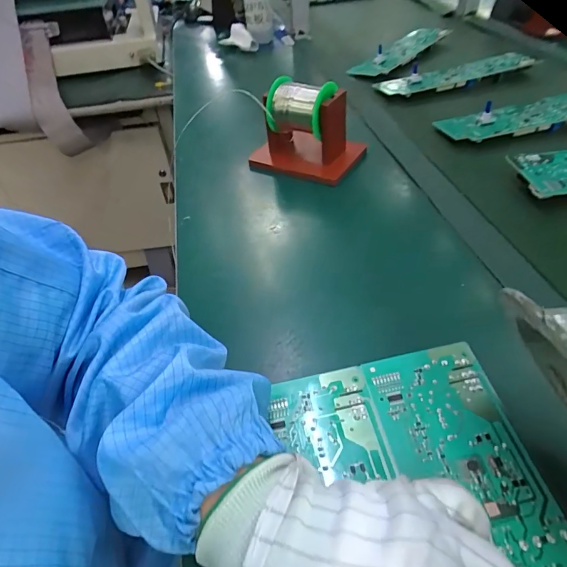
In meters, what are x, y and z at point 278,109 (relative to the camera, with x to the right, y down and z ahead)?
(-0.007, -0.228, 0.521)

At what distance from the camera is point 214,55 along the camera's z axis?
105.6 cm

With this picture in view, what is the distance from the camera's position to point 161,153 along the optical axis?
3.809ft

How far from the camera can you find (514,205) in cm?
49.1

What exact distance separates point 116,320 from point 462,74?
0.721 m

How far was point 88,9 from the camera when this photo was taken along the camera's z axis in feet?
3.398

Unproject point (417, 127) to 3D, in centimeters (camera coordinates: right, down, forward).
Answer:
(21.0, -24.5, 62.8)

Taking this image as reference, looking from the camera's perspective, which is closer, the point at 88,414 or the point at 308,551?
the point at 308,551

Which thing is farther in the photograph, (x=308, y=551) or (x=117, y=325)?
(x=117, y=325)

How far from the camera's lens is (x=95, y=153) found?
1119mm

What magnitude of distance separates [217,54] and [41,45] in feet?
1.491

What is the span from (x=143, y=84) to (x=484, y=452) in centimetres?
114.5

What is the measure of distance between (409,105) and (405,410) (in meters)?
0.576

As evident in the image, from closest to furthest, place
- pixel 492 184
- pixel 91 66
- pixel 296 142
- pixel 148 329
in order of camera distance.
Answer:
pixel 148 329
pixel 492 184
pixel 296 142
pixel 91 66

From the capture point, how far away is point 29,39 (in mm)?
1031

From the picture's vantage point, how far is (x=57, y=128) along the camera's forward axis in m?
0.982

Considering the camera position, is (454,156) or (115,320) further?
(454,156)

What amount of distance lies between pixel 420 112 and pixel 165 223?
86.0 centimetres

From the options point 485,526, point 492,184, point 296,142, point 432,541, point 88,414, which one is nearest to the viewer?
point 432,541

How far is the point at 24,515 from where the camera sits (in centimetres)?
16.6

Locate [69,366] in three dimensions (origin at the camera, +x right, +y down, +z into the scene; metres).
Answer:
(-0.136, 0.053, 0.254)

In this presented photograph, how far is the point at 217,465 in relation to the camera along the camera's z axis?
0.186 meters

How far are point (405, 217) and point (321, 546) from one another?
531 mm
